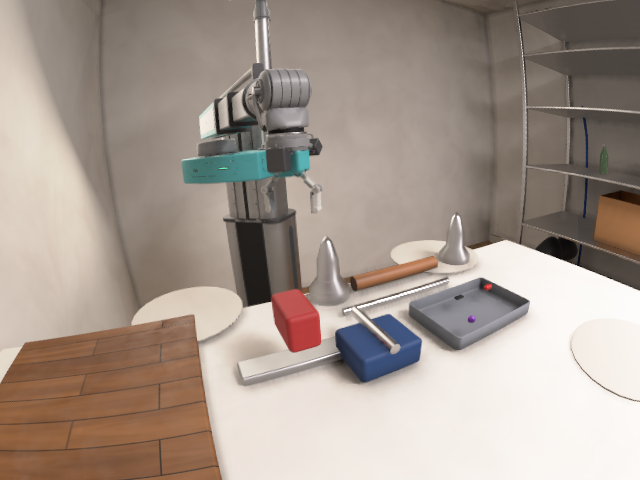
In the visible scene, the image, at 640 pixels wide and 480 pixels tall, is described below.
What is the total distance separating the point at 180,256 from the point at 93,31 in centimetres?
174.8

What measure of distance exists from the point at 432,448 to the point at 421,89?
9.777 ft

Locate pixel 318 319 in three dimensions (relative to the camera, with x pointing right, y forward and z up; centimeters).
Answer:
(-0.2, 44.4, -10.9)

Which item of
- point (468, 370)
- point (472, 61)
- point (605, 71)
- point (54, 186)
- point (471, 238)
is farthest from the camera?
point (471, 238)

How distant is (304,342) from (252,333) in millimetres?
197

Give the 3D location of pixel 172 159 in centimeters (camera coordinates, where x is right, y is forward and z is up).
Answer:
(-103.2, 209.7, 56.3)

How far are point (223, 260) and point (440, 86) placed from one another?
2.510 metres

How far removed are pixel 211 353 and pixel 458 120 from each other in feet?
10.486

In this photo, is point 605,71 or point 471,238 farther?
point 471,238

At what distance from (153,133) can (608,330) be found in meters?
2.483

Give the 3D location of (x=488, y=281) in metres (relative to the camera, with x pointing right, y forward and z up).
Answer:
(0.382, 0.675, -0.094)

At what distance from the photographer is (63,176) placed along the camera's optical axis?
114.3cm

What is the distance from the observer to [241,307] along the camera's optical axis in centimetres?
68.9

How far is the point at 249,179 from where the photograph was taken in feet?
3.309

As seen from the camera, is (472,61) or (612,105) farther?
(472,61)

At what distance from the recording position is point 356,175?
105.40 inches

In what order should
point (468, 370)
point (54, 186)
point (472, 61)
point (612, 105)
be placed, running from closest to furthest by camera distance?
point (468, 370) → point (54, 186) → point (612, 105) → point (472, 61)

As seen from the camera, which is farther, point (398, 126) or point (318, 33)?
point (398, 126)

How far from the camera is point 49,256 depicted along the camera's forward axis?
3.067 ft

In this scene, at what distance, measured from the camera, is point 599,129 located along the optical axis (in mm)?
2002

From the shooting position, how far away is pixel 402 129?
2.728m

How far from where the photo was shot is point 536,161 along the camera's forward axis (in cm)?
274.0

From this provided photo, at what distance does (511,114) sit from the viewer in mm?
2885
